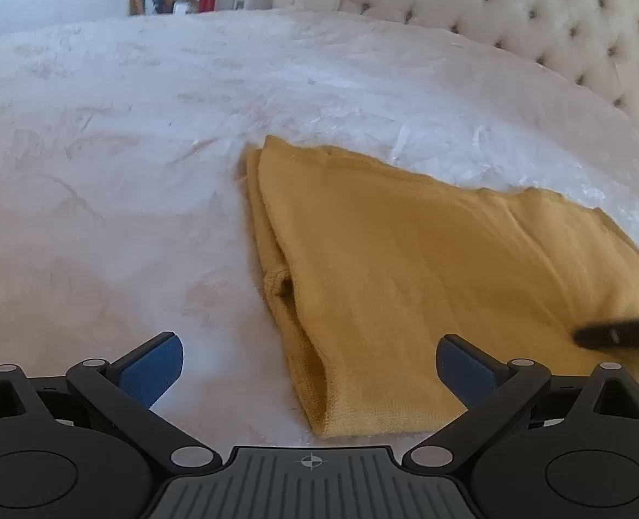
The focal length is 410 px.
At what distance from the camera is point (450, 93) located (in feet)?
2.47

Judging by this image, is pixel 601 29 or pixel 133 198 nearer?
pixel 133 198

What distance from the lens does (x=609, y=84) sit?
101.8 centimetres

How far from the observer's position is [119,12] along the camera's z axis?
4.082ft

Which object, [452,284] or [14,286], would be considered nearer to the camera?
[14,286]

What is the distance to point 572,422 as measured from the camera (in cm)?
6.4

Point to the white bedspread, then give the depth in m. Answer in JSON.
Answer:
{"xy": [71, 154], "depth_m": 0.276}

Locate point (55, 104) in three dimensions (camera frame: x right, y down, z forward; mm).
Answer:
(-276, -160, 337)

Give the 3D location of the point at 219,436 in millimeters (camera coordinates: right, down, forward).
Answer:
(-40, 71, 149)

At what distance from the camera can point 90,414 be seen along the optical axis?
0.07m

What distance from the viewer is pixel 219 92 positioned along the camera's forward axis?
1.461 ft

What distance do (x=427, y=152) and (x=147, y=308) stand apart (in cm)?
36.6

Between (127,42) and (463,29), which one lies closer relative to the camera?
(127,42)

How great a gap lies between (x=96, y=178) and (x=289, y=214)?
5.70 inches

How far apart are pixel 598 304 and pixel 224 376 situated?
0.28 metres

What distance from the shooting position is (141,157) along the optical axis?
11.61 inches

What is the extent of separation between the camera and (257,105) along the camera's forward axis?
0.44 metres

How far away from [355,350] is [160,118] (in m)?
0.30

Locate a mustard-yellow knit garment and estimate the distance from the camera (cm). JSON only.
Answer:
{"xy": [425, 263], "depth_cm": 26.6}
